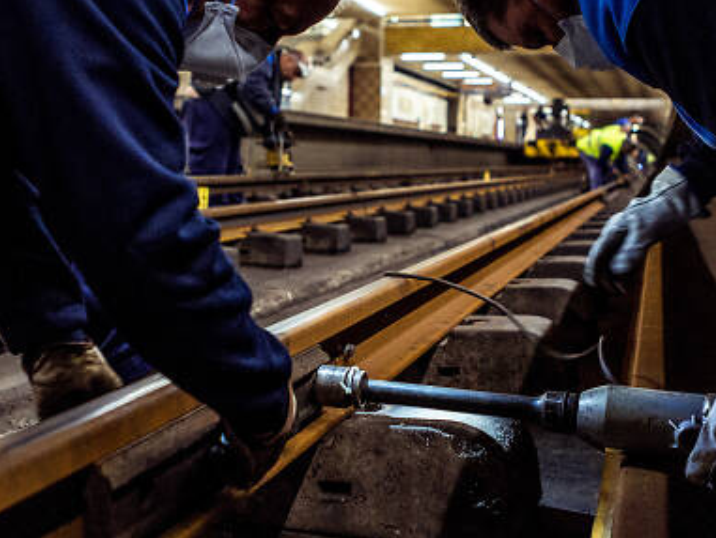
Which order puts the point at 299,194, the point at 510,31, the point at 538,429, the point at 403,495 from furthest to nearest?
the point at 299,194, the point at 538,429, the point at 510,31, the point at 403,495

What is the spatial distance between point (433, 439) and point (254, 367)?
540 mm

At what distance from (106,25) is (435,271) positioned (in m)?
2.69

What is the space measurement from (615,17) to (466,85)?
36616 mm

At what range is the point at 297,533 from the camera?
5.47 feet

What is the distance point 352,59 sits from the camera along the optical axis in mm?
23738

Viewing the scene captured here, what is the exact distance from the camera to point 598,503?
5.80 ft

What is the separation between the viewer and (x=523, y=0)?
1821 mm

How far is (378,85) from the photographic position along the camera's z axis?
25050 mm

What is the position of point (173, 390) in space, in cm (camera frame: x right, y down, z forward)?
(-38, 25, 169)

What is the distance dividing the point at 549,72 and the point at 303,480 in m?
35.2

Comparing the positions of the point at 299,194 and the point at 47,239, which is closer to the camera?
the point at 47,239

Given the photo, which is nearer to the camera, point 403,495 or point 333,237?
point 403,495

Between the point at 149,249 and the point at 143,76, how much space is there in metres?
0.24

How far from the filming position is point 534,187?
46.2 feet

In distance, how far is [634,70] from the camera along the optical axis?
5.13 ft

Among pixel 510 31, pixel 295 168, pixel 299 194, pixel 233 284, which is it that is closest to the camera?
pixel 233 284

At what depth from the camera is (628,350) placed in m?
2.87

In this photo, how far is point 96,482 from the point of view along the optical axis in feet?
4.46

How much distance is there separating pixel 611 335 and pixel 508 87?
111 feet

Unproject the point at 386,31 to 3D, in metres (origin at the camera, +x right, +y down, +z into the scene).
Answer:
(0.69, -5.76, 19.03)

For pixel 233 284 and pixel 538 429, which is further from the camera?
pixel 538 429

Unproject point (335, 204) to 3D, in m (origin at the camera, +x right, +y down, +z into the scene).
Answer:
(-0.20, -0.59, 7.23)
